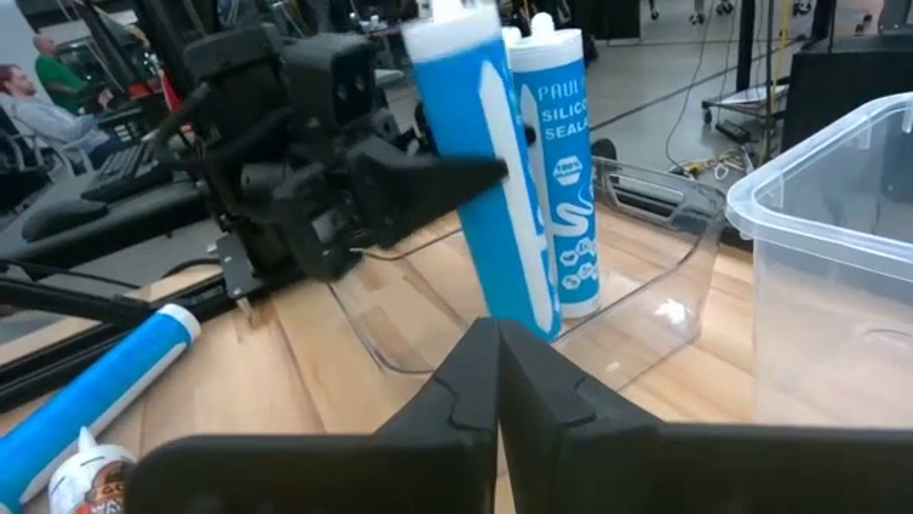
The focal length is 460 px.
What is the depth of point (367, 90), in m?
0.287
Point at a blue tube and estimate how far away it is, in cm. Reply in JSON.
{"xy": [90, 401], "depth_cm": 38.7}
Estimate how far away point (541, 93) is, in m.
0.294
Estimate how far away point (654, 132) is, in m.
2.996
